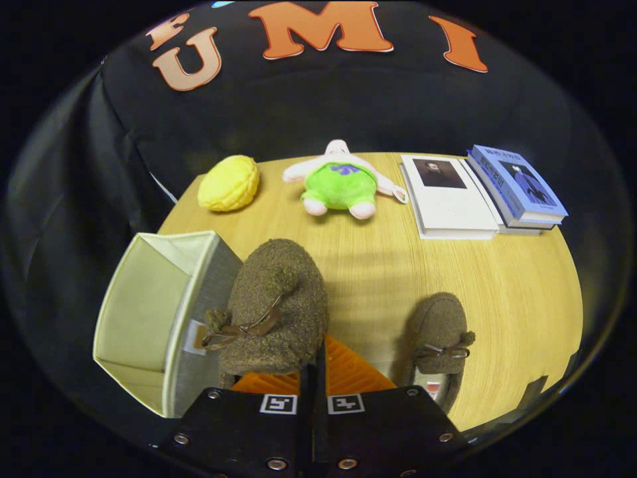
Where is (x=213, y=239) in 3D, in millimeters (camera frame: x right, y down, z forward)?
(-114, -1, 217)

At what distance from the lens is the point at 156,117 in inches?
20.98

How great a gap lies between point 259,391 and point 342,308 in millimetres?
261

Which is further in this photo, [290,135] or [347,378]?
[290,135]

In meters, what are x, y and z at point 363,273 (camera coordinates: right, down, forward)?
(0.075, 0.065, 0.347)

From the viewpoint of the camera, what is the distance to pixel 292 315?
4.52 inches

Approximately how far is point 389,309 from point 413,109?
0.606m

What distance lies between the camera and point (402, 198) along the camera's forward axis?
16.85 inches

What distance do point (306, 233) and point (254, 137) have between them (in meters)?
0.485

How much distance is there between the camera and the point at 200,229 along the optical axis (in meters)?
0.497

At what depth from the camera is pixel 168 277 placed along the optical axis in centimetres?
32.1

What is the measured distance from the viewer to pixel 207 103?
1.720 ft

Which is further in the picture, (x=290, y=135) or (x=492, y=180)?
(x=290, y=135)

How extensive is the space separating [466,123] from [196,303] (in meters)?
0.802

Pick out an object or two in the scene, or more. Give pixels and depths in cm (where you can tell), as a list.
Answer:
- wooden table [513,293]
- brown fuzzy shoe [275,309]
- open storage box [148,319]: 26.2 cm
- yellow round plush [228,183]: 44.2 cm
- white book [450,196]: 37.7 cm

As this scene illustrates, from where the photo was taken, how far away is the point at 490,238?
33.3 cm

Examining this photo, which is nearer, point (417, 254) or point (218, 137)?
point (417, 254)

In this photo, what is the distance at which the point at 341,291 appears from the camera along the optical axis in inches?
13.23
